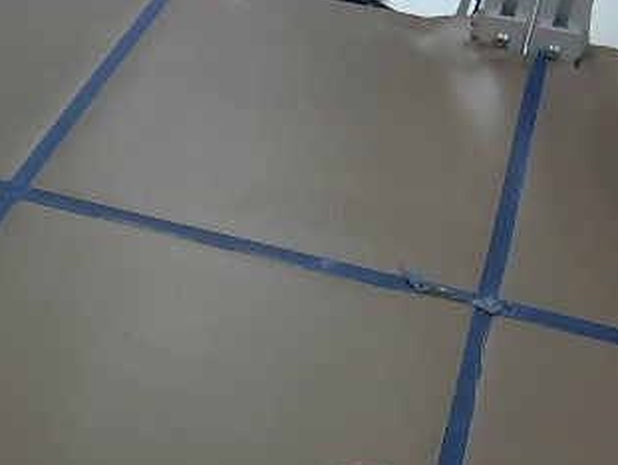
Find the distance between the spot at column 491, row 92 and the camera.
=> About 0.556 m.
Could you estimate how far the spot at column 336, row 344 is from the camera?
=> About 0.414 m.
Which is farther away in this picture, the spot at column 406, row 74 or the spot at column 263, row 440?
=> The spot at column 406, row 74.
